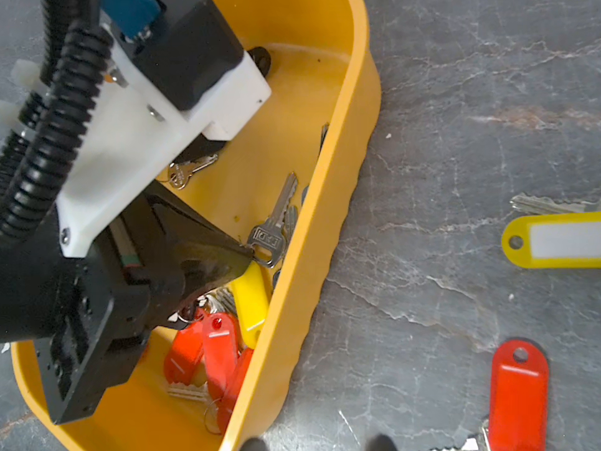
> To slide the yellow tag at x=567, y=238 toward the silver key at x=268, y=240, which way do I push it, left or right, from the camera's view?
left
> If the frame were rotated by one half-turn, where would the silver key at x=268, y=240 sit relative to the yellow tag at x=567, y=238, right or left?
right
